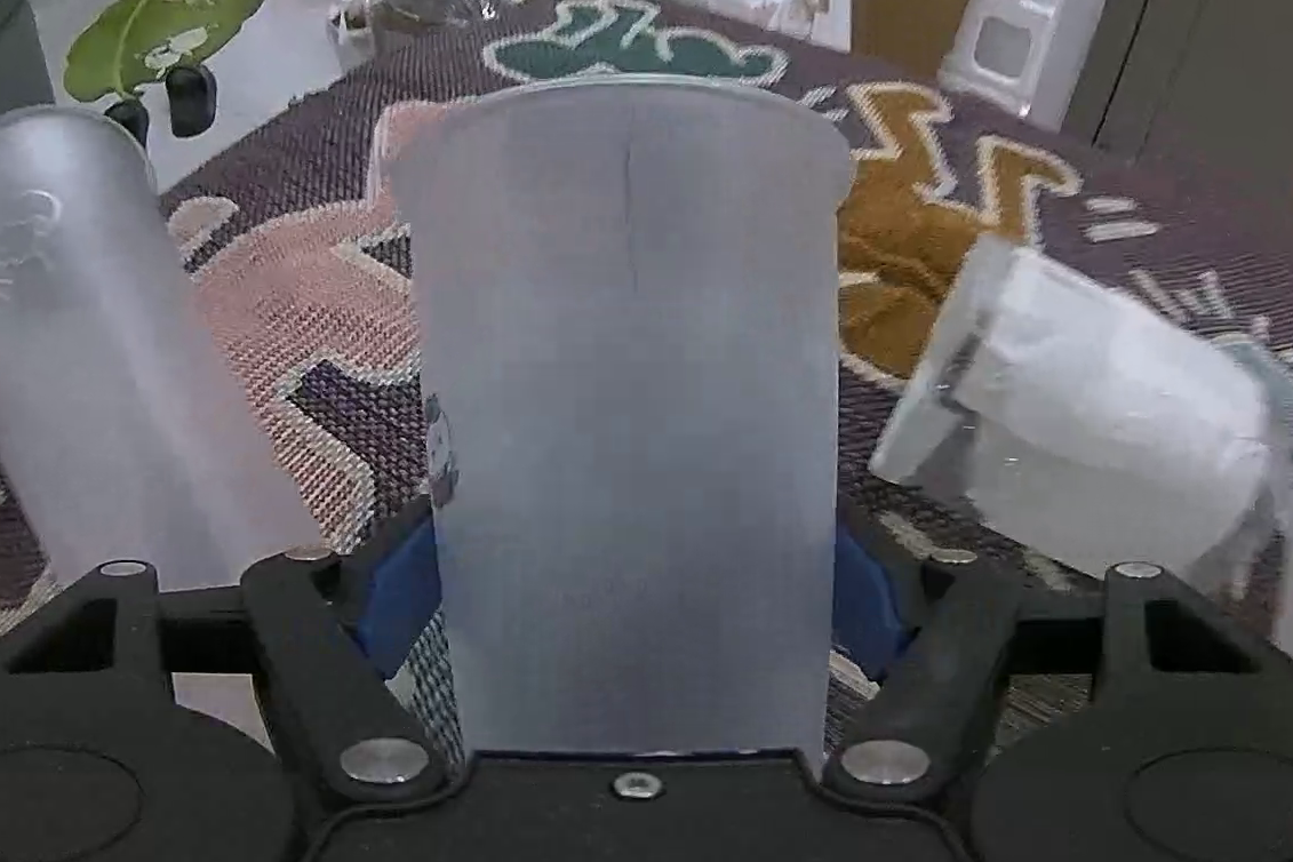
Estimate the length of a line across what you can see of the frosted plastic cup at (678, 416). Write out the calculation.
Actual span ≈ 5.5 cm
Edge pixels: (425, 409), (837, 422)
Apparent span = √((837 - 425)² + (422 - 409)²) = 412 px
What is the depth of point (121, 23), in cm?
191.0
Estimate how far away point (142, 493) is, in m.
0.150
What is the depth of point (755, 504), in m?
0.104
